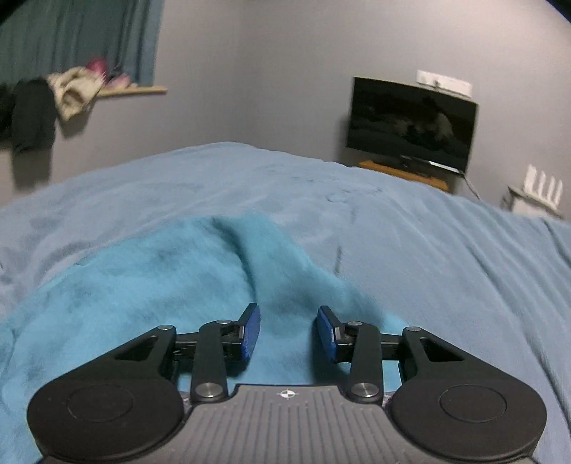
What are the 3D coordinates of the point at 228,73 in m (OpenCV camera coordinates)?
(-0.527, -1.601, 2.009)

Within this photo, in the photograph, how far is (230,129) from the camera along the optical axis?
230.8 cm

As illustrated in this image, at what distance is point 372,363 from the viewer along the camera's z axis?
0.224 feet

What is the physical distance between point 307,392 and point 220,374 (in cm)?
2.3

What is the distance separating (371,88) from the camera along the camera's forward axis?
1.433m

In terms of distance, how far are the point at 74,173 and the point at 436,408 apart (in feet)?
6.291

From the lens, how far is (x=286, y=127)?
204.8 centimetres

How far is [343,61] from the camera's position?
161.3 cm

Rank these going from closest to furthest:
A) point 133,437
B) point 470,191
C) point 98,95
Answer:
1. point 133,437
2. point 98,95
3. point 470,191

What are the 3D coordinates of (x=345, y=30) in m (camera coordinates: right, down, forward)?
(0.446, -1.669, 1.491)

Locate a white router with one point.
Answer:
[542,186]

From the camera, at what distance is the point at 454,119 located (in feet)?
4.173

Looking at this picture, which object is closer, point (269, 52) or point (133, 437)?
point (133, 437)

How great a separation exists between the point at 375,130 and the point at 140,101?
5.383 ft

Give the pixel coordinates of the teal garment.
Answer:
[161,278]

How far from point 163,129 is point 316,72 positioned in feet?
4.131

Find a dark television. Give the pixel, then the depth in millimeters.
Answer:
(410, 125), 1427 millimeters

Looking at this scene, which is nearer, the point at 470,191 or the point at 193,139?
the point at 470,191

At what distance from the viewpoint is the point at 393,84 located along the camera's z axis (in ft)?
4.449

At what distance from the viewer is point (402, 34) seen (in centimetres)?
131.2
